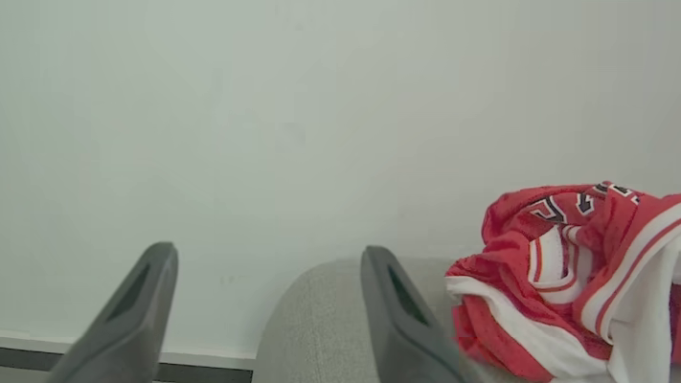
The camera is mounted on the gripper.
Q1. Work out how far pixel 538,94 is from the clothing @ 580,288. (Unit: meters)
A1. 0.314 metres

Q2. Work out how far pixel 107,351 is from pixel 216,206. (Unit: meters)
A2. 0.533 metres

Q3. Work out how far pixel 237,371 is from pixel 374,120. (Unit: meters)
A3. 0.419 metres

Q4. Work out how far pixel 363,128 is from pixel 56,9. (Unit: meters)
A4. 0.372 metres

Q5. Does pixel 538,94 appear deeper in the image than the clothing @ 580,288? (Y/N)
A5. Y

Q6. From this vantage point, how far off is pixel 363,128 in meters?
A6. 0.578 metres

Q7. distance camera pixel 237,371
(Unit: meters)
A7. 0.690 metres

Q8. Compare the depth of pixel 56,9 and pixel 216,206; which is closer to the camera?
A8. Pixel 56,9

